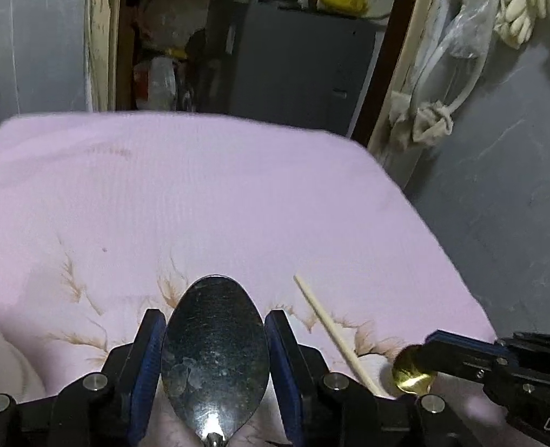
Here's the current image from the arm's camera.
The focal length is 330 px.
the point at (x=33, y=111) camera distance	52.5 cm
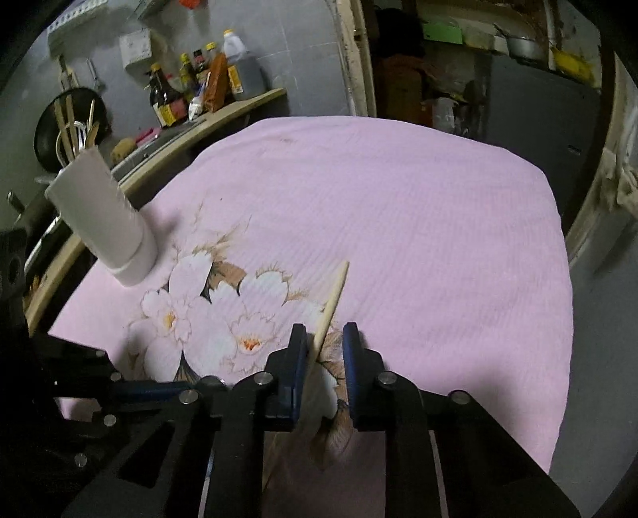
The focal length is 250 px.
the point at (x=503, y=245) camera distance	13.8 cm
